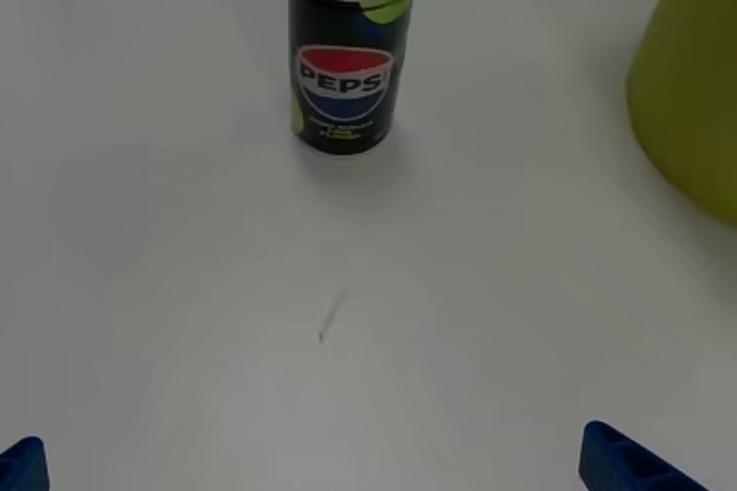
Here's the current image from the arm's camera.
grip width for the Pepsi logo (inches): 1.6
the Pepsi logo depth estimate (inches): 12.3
